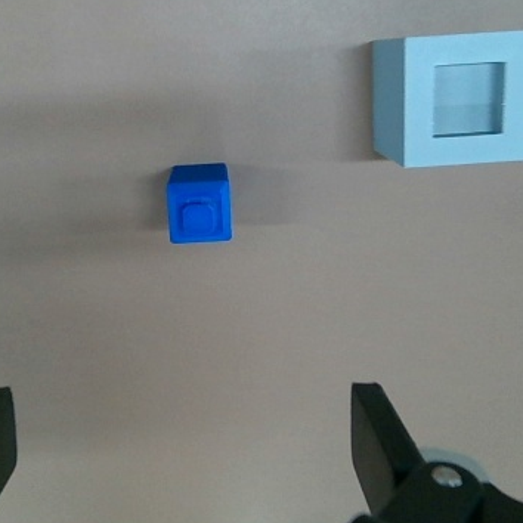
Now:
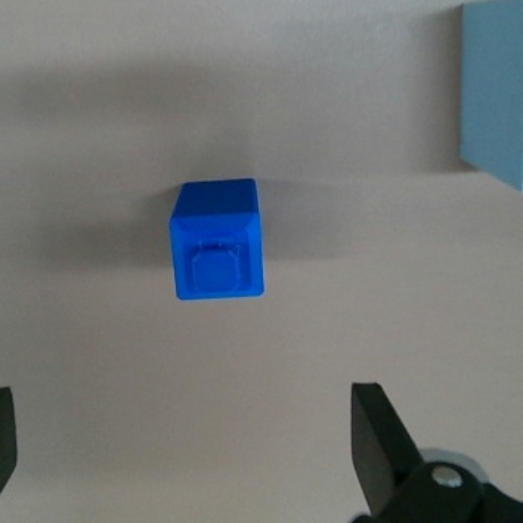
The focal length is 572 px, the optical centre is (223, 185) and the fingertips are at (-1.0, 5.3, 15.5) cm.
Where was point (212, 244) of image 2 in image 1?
[196, 201]
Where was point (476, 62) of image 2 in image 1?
[379, 81]
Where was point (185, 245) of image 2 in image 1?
[177, 203]
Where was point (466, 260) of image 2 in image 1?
[379, 225]
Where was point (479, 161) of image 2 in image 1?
[382, 150]
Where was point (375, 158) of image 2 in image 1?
[314, 149]
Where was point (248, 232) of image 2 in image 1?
[221, 193]
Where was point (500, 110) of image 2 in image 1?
[392, 113]
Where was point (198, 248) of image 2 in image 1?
[186, 204]
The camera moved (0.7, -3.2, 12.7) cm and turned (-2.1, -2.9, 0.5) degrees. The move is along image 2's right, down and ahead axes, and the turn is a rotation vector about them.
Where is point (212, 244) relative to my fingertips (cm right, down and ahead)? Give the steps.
Match in image 1: (196, 201)
Lens distortion: small
Corrected for the turn = (196, 201) rotated by (2.1, 2.9, -0.5) degrees = (225, 180)
Disparity in y = 180 - 244 = -64 px
Pixels from centre = 180 - 185 = -5 px
Depth = (focal length · move down - pixels from centre · move ahead) / disparity = (572 · (-3.2) - (-5) · 12.7) / (-64) = (-1830.4 - (-63.5)) / (-64) = -1766.9 / (-64) = 27.6 cm
Right of the camera = (x - centre x) · depth / focal length = (212 - 223) · 27.6 / 572 = -0.5 cm
Down from the camera = (y - centre y) · depth / focal length = (244 - 185) · 27.6 / 572 = 2.8 cm
From the fingertips = (right, down, depth) - fingertips = (-0.5, 2.8, 27.6) - (-1.0, 5.3, 15.5) = (0.5, -2.5, 12.1) cm
Is that point where the fingertips would close? no
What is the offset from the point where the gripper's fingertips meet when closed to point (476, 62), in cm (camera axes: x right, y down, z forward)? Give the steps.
Match in image 1: (379, 81)
Lens distortion: small
Corrected for the turn = (379, 81) rotated by (2.1, 2.9, -0.5) degrees = (411, 56)
Disparity in x = 411 - 476 = -65 px
Pixels from centre = 411 - 223 = 188 px
Depth = (focal length · move right - pixels from centre · move ahead) / disparity = (572 · 0.7 - 188 · 12.7) / (-65) = (400.4 - 2387.6) / (-65) = -1987.2 / (-65) = 30.6 cm
Right of the camera = (x - centre x) · depth / focal length = (476 - 223) · 30.6 / 572 = 13.5 cm
Down from the camera = (y - centre y) · depth / focal length = (62 - 185) · 30.6 / 572 = -6.6 cm
From the fingertips = (right, down, depth) - fingertips = (13.5, -6.6, 30.6) - (-1.0, 5.3, 15.5) = (14.5, -11.9, 15.1) cm
Is that point where the fingertips would close? no
